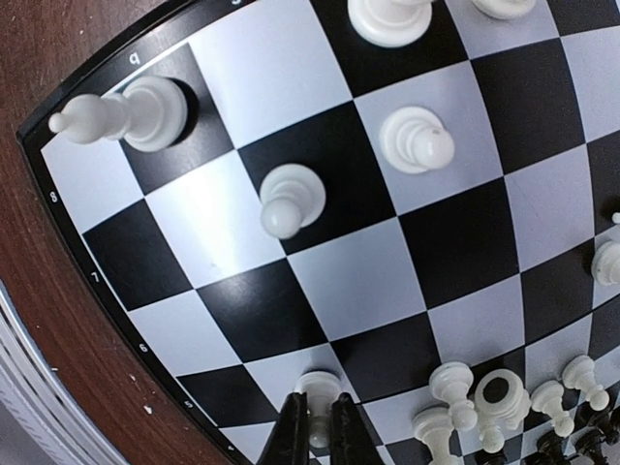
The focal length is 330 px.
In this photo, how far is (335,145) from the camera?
0.08m

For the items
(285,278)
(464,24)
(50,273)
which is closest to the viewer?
(464,24)

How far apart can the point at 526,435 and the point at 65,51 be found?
259 mm

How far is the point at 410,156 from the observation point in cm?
7.2

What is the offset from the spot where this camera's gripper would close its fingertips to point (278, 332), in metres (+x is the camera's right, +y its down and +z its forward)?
(-0.013, -0.023, 0.006)

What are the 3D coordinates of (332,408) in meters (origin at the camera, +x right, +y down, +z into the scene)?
(0.005, 0.050, 0.083)

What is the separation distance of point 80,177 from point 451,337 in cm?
12.8

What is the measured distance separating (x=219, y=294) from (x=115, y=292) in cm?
4.0

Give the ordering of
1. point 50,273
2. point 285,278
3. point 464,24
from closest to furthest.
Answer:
point 464,24 < point 285,278 < point 50,273

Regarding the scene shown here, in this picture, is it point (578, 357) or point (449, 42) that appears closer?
point (449, 42)

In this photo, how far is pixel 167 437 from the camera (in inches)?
6.05

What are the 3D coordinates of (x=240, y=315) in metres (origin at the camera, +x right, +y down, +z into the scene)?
(-0.023, 0.026, 0.097)

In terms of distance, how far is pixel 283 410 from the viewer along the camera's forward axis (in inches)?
3.13

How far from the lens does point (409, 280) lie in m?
0.09

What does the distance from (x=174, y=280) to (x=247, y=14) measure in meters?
0.08

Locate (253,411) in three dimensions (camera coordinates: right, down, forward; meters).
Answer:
(-0.024, 0.070, 0.113)

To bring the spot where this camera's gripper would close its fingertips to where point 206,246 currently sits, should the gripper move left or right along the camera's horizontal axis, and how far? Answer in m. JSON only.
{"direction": "left", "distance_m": 0.032}

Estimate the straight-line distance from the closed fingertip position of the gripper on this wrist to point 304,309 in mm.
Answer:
32

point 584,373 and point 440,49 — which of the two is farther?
point 584,373

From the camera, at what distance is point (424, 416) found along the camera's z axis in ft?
0.35

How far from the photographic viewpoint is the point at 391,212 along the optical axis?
0.08 metres

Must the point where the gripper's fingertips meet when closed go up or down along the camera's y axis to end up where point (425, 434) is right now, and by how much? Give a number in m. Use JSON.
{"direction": "down", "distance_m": 0.023}

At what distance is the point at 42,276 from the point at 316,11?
0.526ft

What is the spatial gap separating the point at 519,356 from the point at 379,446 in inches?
2.72

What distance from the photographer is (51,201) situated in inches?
3.45

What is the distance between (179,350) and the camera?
10.4cm

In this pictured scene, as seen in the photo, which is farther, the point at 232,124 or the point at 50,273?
the point at 50,273
